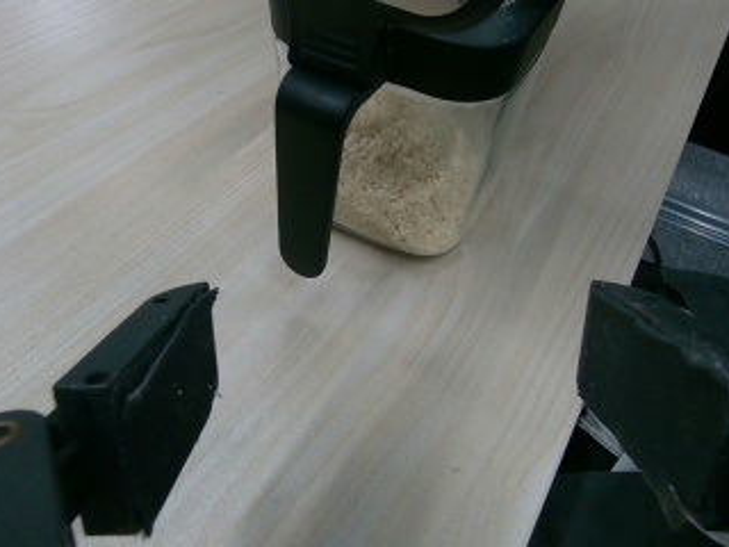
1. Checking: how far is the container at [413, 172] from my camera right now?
approx. 15.0 centimetres
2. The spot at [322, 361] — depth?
approx. 15.2 centimetres
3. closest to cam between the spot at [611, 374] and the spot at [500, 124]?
the spot at [611, 374]
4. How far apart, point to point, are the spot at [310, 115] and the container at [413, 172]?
approx. 4.6 centimetres
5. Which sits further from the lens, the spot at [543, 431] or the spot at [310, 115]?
the spot at [543, 431]
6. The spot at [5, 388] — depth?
approx. 14.0 centimetres
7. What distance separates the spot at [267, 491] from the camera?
approx. 12.8 centimetres
